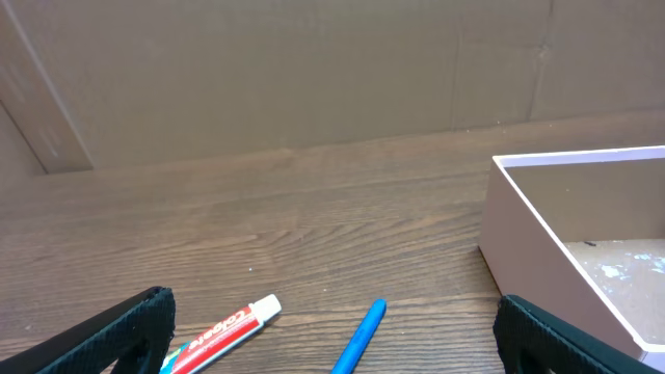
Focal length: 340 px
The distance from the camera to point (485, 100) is 588 millimeters.
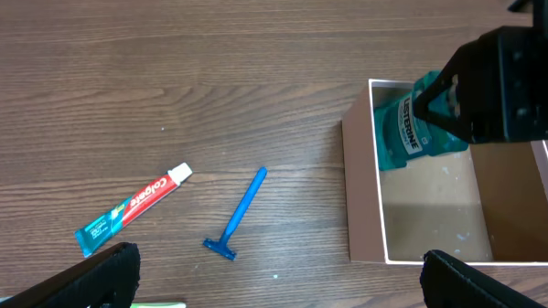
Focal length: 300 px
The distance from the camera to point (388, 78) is 439 millimeters.
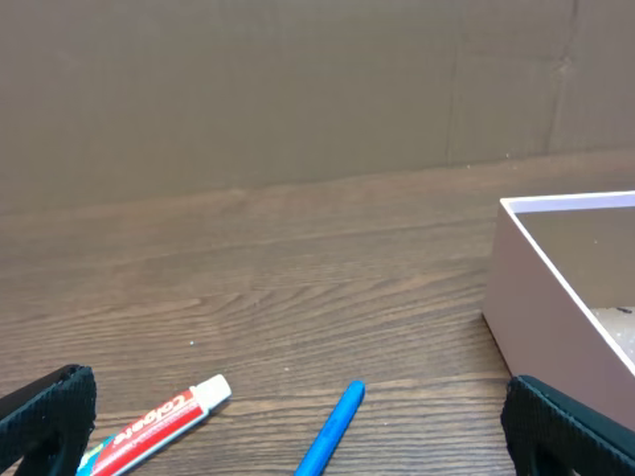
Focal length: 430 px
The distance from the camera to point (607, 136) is 623 millimeters.
